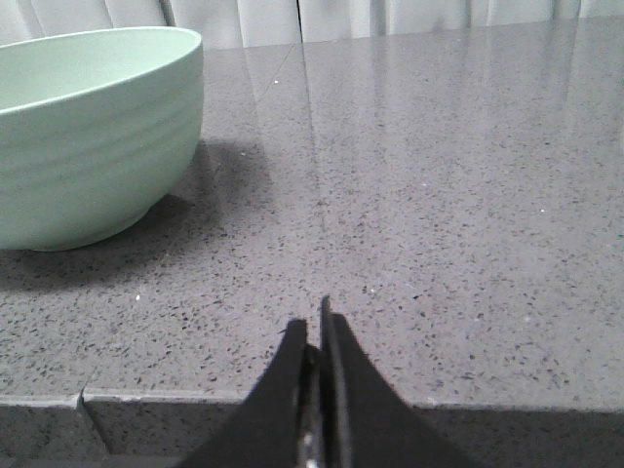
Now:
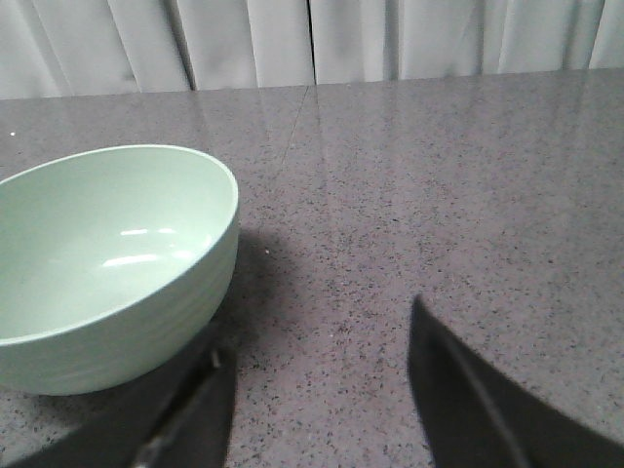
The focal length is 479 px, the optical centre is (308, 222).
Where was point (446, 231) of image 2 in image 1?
[434, 130]
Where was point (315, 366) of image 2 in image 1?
[289, 231]
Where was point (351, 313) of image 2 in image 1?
[331, 192]
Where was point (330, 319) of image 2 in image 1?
[307, 197]
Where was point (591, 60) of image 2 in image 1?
[580, 11]
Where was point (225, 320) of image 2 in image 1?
[193, 203]
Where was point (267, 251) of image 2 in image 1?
[243, 153]
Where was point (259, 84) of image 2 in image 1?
[245, 45]
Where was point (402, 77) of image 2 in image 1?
[389, 33]
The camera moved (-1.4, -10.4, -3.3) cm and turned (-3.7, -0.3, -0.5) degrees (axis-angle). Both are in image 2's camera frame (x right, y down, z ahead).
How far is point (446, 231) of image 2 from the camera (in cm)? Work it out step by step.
In image 1: (434, 130)
Lens distortion: small
With the camera's turn undone = (434, 130) rotated by (3.7, 0.3, 0.5) degrees = (439, 98)
Disparity in y = 98 − 231 = -133 px
Pixels from centre = 98 − 222 = -124 px
Depth = (focal length × move down − pixels from centre × move ahead) ÷ disparity = (479 × (-10.4) − (-124) × (-3.3)) ÷ (-133) = (-4981.6 − 409.2) ÷ (-133) = -5390.8 ÷ (-133) = 40.5 cm
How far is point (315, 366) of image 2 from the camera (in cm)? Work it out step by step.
In image 1: (289, 231)
Lens distortion: small
With the camera's turn undone = (289, 231) rotated by (3.7, 0.3, 0.5) degrees = (292, 200)
Disparity in y = 200 − 366 = -166 px
Pixels from centre = 200 − 222 = -22 px
Depth = (focal length × move down − pixels from centre × move ahead) ÷ disparity = (479 × (-10.4) − (-22) × (-3.3)) ÷ (-166) = (-4981.6 − 72.6) ÷ (-166) = -5054.2 ÷ (-166) = 30.4 cm
